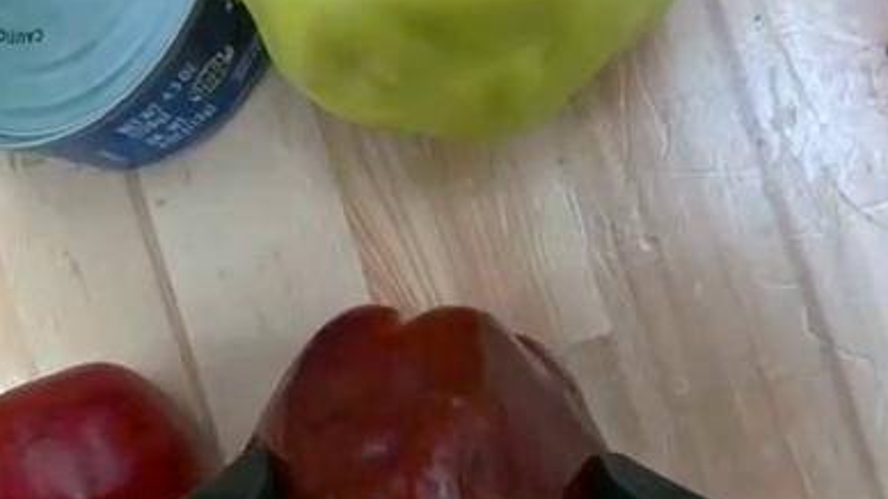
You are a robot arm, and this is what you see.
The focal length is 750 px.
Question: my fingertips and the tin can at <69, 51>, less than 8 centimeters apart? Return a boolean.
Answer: false

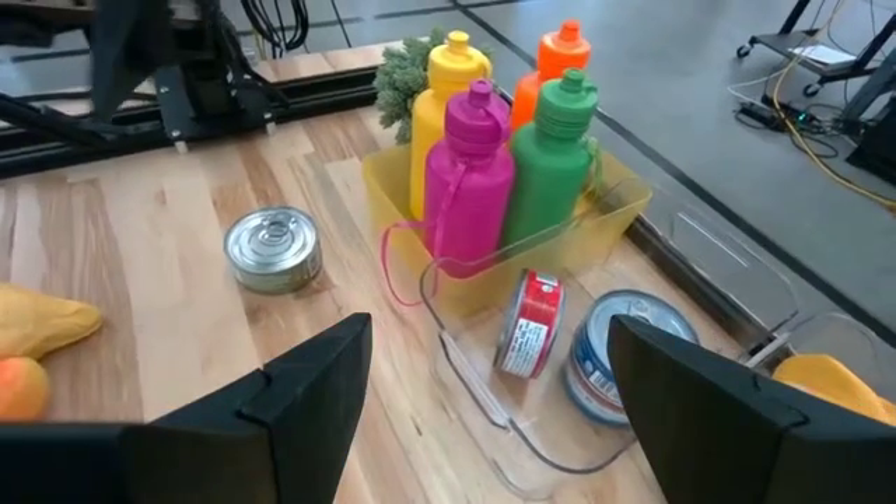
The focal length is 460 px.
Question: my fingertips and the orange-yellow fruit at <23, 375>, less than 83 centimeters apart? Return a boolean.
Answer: true

